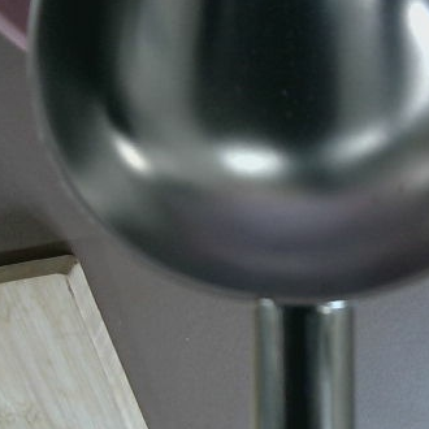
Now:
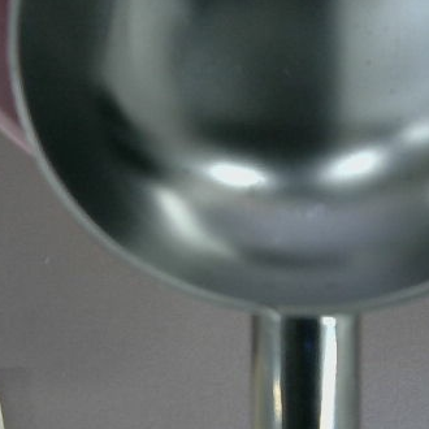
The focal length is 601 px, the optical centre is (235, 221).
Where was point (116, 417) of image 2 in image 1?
hidden
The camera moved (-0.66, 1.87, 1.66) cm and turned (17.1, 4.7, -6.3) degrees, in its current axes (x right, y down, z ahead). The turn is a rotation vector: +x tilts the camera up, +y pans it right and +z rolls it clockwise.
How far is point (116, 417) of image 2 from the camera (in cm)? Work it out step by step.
In image 1: hidden, so can't triangulate
Depth ≈ 22.7 cm
